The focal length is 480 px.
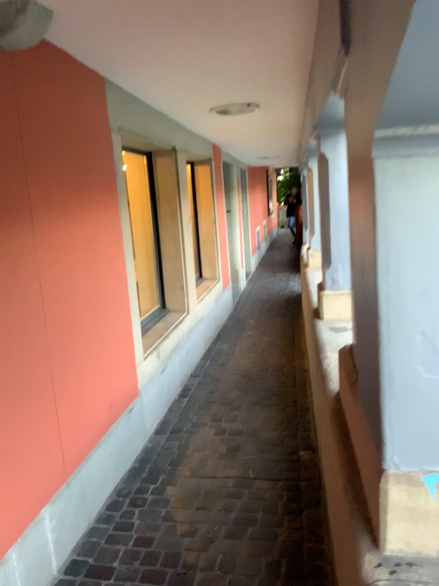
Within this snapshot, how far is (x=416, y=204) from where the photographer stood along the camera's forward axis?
90cm

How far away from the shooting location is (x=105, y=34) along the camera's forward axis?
1.87 meters

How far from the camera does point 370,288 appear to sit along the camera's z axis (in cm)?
103

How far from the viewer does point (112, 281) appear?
265 cm

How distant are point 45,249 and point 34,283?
172mm

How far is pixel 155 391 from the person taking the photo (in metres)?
3.29

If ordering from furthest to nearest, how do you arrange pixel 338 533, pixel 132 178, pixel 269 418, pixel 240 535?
pixel 132 178 > pixel 269 418 > pixel 240 535 > pixel 338 533

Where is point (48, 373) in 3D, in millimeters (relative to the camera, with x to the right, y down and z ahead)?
(-688, 349, 1956)

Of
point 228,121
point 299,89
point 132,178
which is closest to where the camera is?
point 299,89

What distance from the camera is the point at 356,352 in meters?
1.17

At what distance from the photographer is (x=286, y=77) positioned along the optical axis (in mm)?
2652

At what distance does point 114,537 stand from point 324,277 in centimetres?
182

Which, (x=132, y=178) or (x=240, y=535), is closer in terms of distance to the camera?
(x=240, y=535)

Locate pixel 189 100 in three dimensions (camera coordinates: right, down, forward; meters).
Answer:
(-0.19, -1.20, 3.15)

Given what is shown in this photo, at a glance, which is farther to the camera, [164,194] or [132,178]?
[164,194]

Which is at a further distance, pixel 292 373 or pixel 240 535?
pixel 292 373

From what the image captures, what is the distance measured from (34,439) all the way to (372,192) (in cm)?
155

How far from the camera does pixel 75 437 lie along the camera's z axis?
85.4 inches

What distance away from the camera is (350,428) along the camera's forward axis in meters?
1.54

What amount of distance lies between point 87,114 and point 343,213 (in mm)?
1430

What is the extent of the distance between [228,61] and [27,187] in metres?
1.17

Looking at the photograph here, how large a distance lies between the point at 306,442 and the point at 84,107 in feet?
7.27

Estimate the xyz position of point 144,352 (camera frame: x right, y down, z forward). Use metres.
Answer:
(-0.52, 0.46, 3.37)
